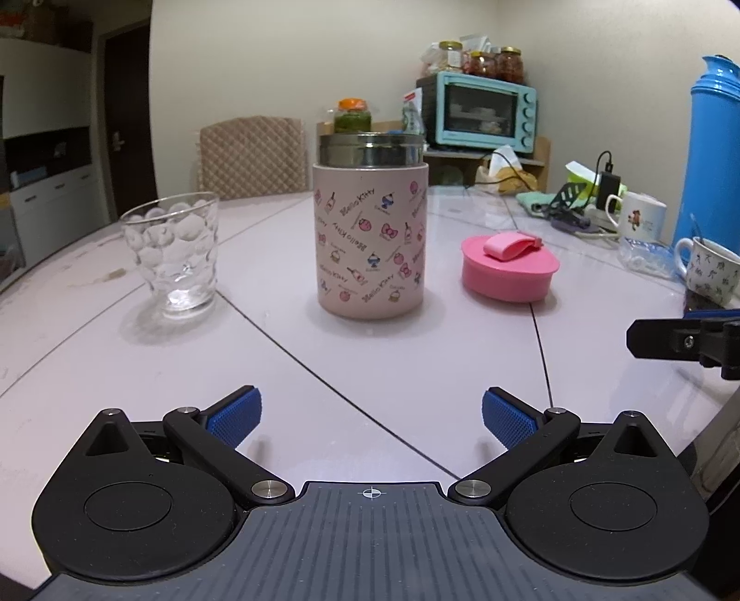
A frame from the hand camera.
larger camera distance the pink patterned flask or the point at [340, 82] ... point at [340, 82]
distance from camera to the point at [522, 396] (meters) ... 0.181
pixel of the pale table ... [323, 370]
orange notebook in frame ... no
dist the point at [612, 379] to the point at [609, 92] (meters) ... 1.134
